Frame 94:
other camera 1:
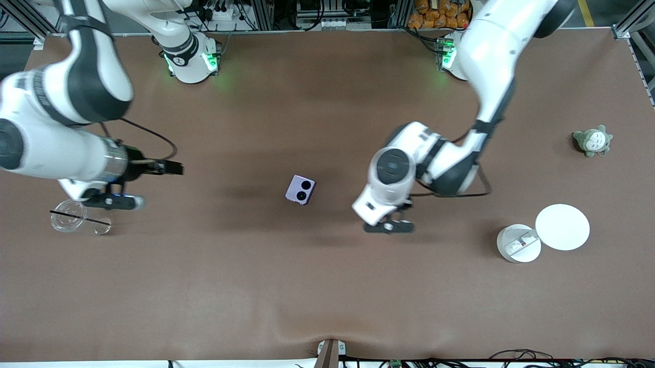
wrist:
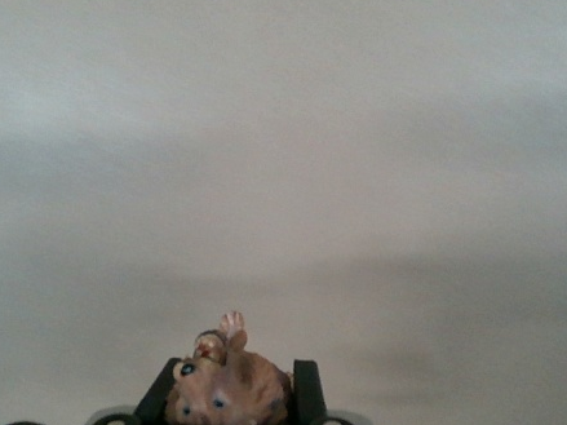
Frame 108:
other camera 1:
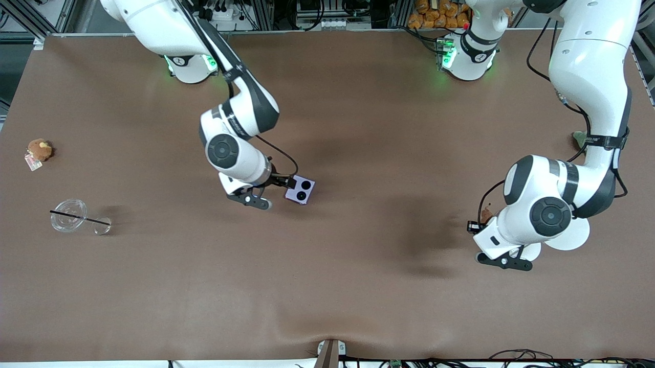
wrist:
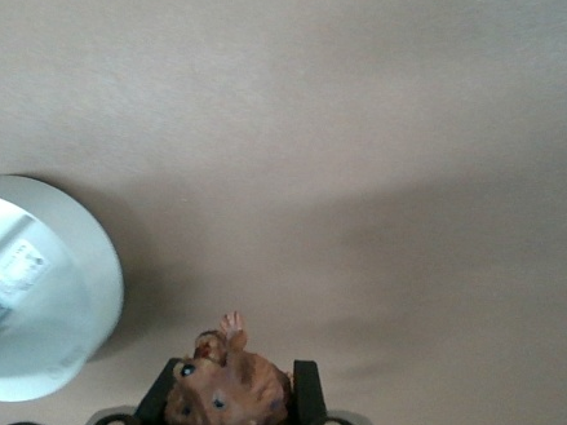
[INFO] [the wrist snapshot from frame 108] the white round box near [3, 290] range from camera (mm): 257
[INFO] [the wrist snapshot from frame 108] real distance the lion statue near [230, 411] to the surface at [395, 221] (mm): 162
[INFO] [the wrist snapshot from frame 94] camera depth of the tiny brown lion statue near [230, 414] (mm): 116
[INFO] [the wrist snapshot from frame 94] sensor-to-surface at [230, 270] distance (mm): 282
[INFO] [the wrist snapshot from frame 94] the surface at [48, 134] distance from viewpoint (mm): 275
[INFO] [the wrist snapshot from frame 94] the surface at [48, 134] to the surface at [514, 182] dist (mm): 252
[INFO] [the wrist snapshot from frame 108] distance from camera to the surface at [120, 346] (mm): 292
